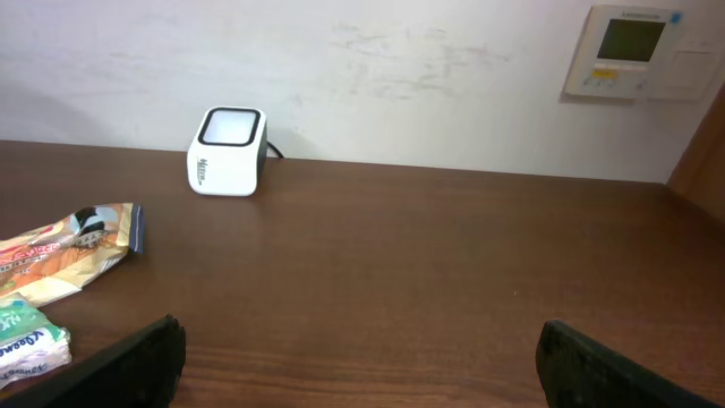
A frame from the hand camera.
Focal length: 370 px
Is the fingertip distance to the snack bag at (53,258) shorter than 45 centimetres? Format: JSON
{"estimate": true}

